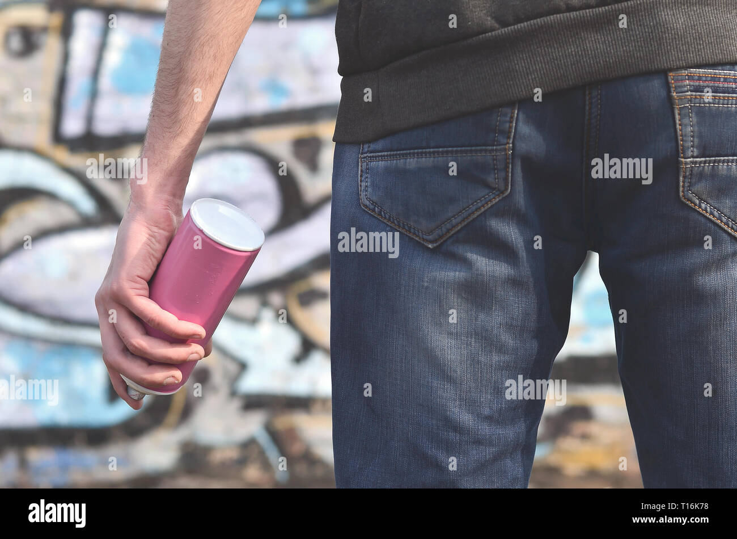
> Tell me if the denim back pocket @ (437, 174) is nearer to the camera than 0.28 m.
Nope
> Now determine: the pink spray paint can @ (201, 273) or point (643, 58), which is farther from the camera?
The pink spray paint can @ (201, 273) is the farther one.
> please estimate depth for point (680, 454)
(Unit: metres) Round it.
Roughly 0.68 m.
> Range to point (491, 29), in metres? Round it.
Its depth is about 0.68 m.
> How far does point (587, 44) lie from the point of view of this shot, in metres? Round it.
It's 0.67 m away.
